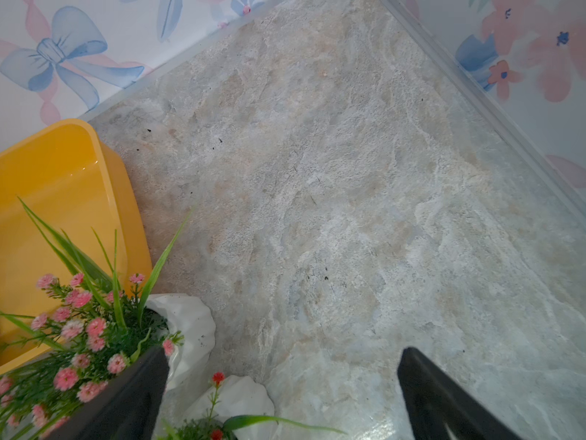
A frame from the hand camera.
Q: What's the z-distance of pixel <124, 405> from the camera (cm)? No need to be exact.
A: about 6cm
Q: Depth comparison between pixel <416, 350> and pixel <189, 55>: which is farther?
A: pixel <189, 55>
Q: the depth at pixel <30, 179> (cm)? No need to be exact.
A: about 37cm
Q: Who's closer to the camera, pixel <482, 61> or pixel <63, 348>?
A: pixel <63, 348>
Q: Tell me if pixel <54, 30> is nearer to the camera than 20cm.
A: no
